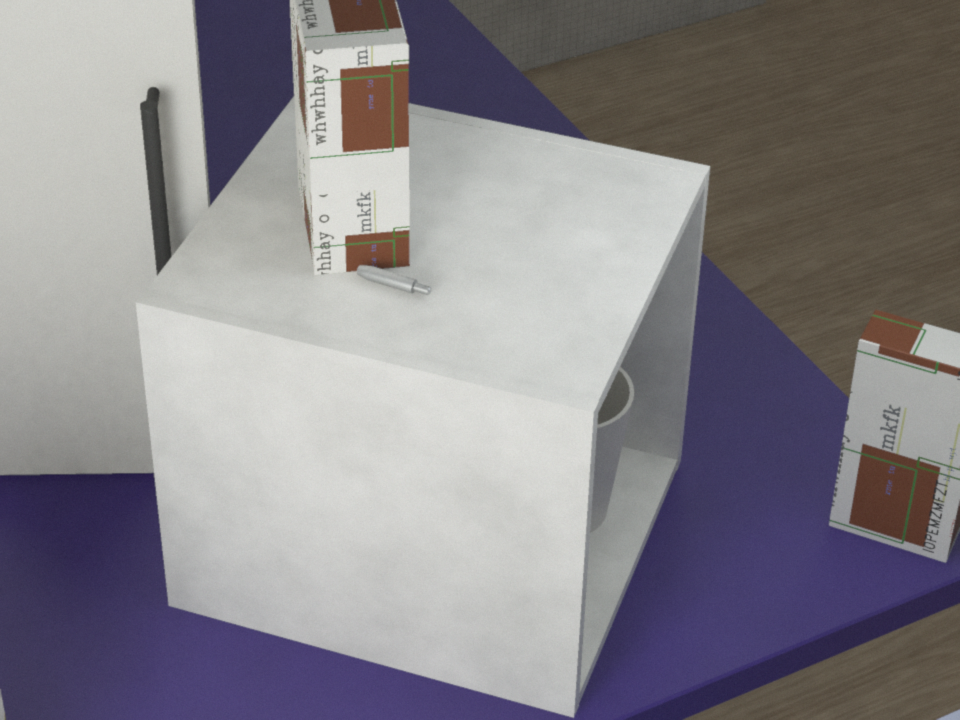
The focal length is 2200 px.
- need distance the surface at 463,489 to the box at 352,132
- Roughly 0.23 m.
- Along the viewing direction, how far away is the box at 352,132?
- Roughly 1.31 m.
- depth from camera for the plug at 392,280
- Roughly 1.36 m.
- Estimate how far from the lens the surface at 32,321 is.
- Roughly 1.52 m.
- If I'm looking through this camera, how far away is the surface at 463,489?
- Roughly 1.35 m.
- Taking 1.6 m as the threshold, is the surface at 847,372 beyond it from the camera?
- Yes.
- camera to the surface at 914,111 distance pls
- Roughly 3.70 m.
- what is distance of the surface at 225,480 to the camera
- Roughly 1.42 m.
